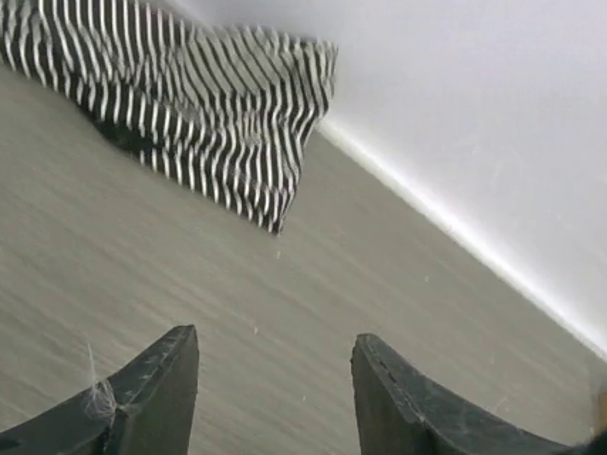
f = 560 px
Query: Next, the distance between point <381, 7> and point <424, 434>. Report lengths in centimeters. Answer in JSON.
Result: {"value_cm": 46.2}
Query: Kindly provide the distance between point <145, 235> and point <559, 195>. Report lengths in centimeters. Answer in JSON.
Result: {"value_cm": 40.1}
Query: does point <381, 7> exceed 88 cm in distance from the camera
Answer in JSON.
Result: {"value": false}
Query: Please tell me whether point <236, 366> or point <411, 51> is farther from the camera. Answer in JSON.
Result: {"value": "point <411, 51>"}
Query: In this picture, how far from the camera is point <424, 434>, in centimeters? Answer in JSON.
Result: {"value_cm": 7.8}
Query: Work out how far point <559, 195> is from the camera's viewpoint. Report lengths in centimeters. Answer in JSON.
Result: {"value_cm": 56.2}
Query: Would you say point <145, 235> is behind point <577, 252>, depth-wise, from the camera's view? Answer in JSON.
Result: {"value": false}
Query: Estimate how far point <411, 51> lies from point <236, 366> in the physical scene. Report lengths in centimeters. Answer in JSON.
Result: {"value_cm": 31.0}
